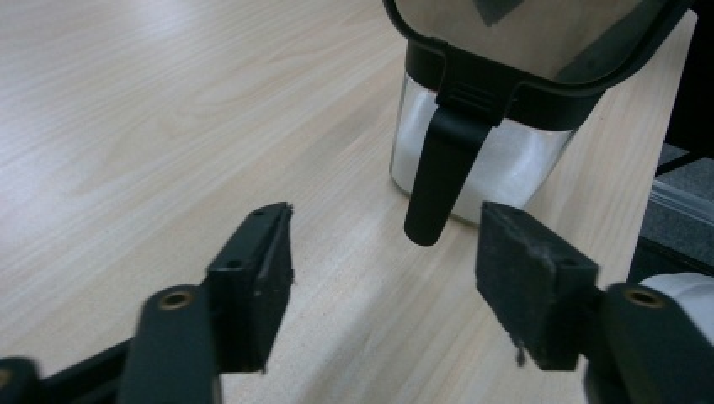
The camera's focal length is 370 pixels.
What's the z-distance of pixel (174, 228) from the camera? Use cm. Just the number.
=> 17.7
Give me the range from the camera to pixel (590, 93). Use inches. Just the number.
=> 4.2
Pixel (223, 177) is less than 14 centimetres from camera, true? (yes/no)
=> No
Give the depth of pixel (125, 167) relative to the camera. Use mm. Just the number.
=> 201
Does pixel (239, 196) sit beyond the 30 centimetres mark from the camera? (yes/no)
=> No
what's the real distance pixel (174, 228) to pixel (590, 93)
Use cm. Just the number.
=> 17.8
